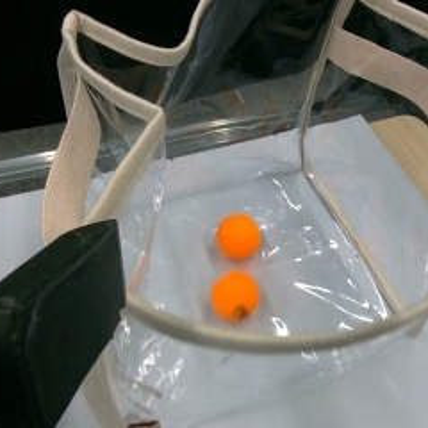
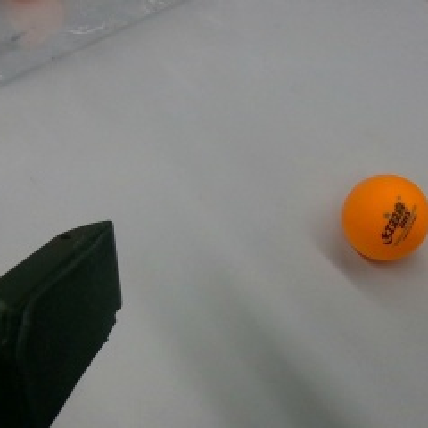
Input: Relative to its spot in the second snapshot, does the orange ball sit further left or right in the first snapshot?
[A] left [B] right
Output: [A] left
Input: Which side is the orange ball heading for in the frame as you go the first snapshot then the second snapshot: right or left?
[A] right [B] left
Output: [A] right
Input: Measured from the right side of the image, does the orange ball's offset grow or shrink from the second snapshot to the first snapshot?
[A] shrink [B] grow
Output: [B] grow
